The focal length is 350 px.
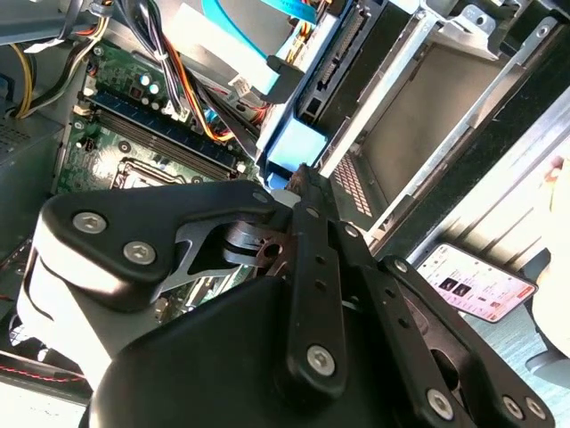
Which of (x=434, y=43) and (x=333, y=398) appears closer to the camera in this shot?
(x=333, y=398)

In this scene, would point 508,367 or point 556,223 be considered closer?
point 508,367

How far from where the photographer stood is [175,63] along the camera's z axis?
24.8cm

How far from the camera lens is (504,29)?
0.488ft

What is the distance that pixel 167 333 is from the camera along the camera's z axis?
0.206 ft

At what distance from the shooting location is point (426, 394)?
66 mm

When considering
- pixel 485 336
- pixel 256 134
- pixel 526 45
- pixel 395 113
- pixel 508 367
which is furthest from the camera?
pixel 485 336

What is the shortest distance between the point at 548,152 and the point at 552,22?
0.257 m

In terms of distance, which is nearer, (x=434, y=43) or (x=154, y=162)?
(x=434, y=43)

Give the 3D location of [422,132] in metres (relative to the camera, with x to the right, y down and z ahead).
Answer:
(0.096, -0.055, 0.243)

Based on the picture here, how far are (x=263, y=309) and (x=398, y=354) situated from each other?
0.030 m

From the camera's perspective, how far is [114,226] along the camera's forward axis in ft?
0.249

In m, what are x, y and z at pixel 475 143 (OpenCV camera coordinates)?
(0.091, -0.033, 0.166)

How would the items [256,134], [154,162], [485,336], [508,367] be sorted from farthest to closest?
[485,336]
[154,162]
[256,134]
[508,367]

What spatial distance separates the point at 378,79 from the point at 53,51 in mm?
285

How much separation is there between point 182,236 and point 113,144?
287mm

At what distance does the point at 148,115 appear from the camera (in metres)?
0.305

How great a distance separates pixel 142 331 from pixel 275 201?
65mm

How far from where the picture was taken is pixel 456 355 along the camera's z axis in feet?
0.314

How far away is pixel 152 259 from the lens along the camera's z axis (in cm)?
7.3

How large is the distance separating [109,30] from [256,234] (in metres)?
0.273

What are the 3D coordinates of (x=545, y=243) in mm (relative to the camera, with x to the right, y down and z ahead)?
(305, 37, 407)

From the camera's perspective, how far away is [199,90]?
0.845ft
